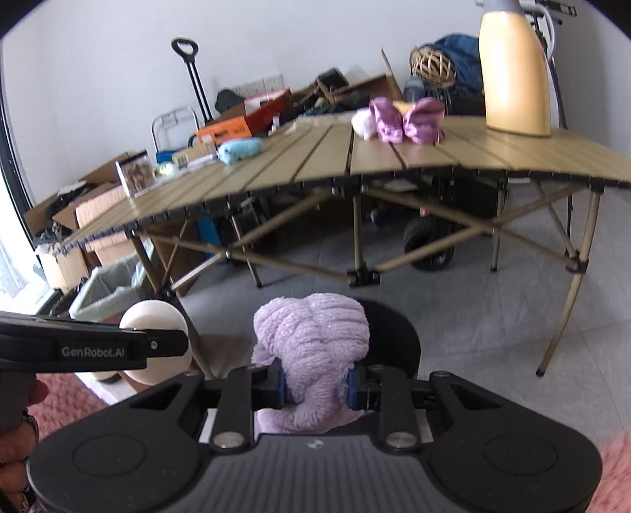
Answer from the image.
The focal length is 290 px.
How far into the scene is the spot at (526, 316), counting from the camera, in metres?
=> Around 0.680 m.
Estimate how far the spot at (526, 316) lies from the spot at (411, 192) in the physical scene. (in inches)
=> 20.4 in or so.
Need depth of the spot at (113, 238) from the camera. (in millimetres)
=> It's about 953 mm away.
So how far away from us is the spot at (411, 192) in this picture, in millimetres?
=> Its depth is about 858 mm.
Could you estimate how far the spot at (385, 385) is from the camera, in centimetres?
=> 8.4 cm.
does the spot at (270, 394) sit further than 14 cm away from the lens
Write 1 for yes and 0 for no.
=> 0
